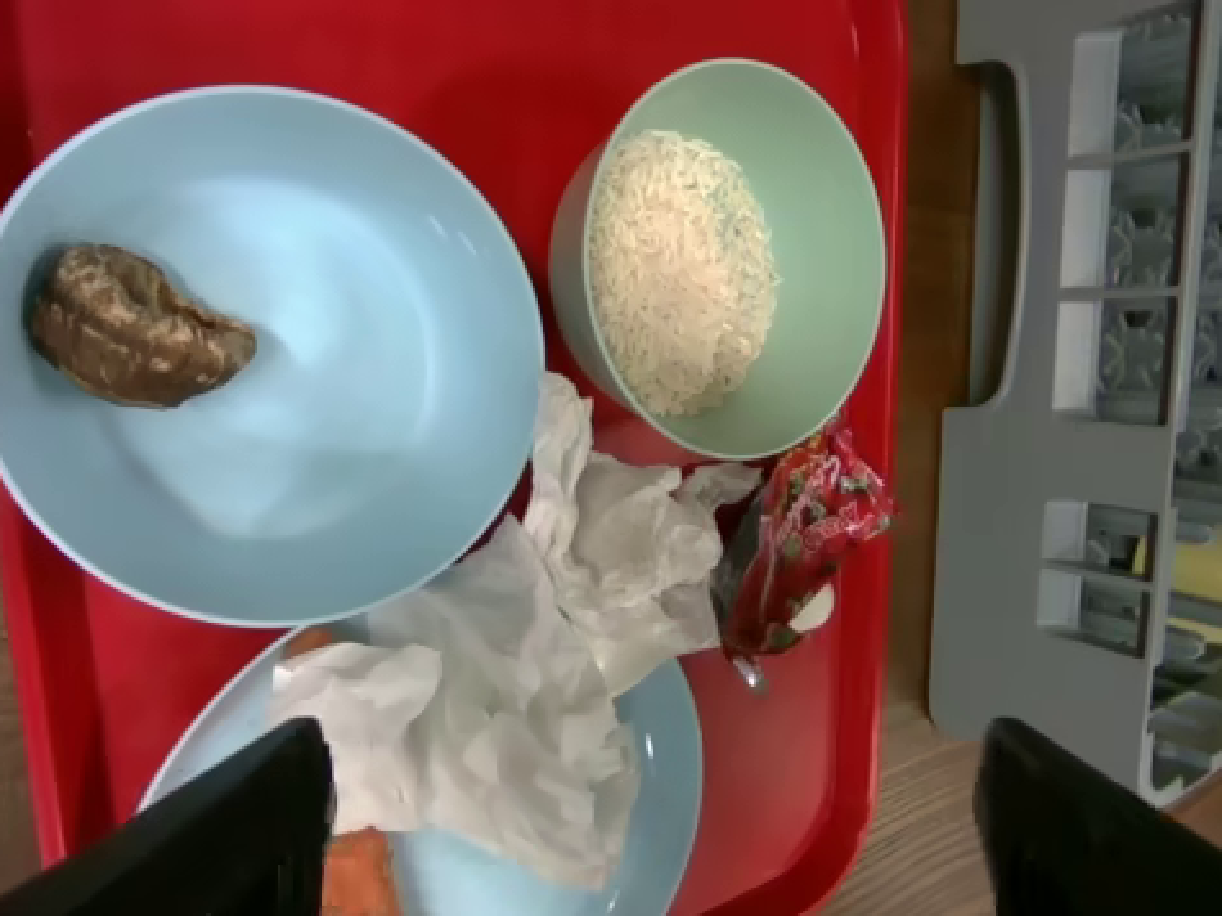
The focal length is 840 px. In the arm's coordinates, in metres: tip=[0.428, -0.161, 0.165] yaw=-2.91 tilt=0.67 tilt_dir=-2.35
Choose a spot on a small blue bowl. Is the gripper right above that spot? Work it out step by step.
Small blue bowl: pixel (268, 503)
Going straight down, the gripper lands at: (332, 526)
Gap right in the picture ≈ -0.015 m
Gap up in the picture ≈ 0.007 m
Picture right, in the arm's axes = (cos(yaw), sin(yaw)) = (cos(-2.91), sin(-2.91)) = (-0.973, -0.230)
Picture up, in the arm's axes = (-sin(yaw), cos(yaw)) = (0.230, -0.973)
Move = gap right × picture right + gap up × picture up = -0.015 × (-0.973, -0.230) + 0.007 × (0.230, -0.973) = (0.016, -0.003) m
Target = tip + move = (0.428, -0.161) + (0.016, -0.003) = (0.444, -0.164) m
Length of the move = √(0.016² + (-0.003)²) = 0.016 m
Lined up (within 0.02 m)? 0.016 < 0.02, so yes
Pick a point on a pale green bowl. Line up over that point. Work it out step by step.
Pale green bowl: pixel (731, 101)
Going straight down, the gripper lands at: (332, 526)
Gap right in the picture ≈ 0.122 m
Gap up in the picture ≈ 0.129 m
Picture right, in the arm's axes = (cos(yaw), sin(yaw)) = (cos(-2.91), sin(-2.91)) = (-0.973, -0.230)
Picture up, in the arm's axes = (-sin(yaw), cos(yaw)) = (0.230, -0.973)
Move = gap right × picture right + gap up × picture up = 0.122 × (-0.973, -0.230) + 0.129 × (0.230, -0.973) = (-0.089, -0.154) m
Target = tip + move = (0.428, -0.161) + (-0.089, -0.154) = (0.339, -0.315) m
Length of the move = √((-0.089)² + (-0.154)²) = 0.178 m
Lined up already (within 0.02 m)? 0.178 ≥ 0.02, so no
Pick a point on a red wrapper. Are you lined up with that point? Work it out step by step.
Red wrapper: pixel (824, 505)
Going straight down, the gripper lands at: (332, 526)
Gap right in the picture ≈ 0.194 m
Gap up in the picture ≈ -0.012 m (as if seen from straight overhead; perspective puts the point's pixel above the landing spot)
Picture right, in the arm's axes = (cos(yaw), sin(yaw)) = (cos(-2.91), sin(-2.91)) = (-0.973, -0.230)
Picture up, in the arm's axes = (-sin(yaw), cos(yaw)) = (0.230, -0.973)
Move = gap right × picture right + gap up × picture up = 0.194 × (-0.973, -0.230) + (-0.012) × (0.230, -0.973) = (-0.192, -0.033) m
Target = tip + move = (0.428, -0.161) + (-0.192, -0.033) = (0.236, -0.194) m
Length of the move = √((-0.192)² + (-0.033)²) = 0.195 m
Lined up (within 0.02 m)? 0.195 ≥ 0.02, so no
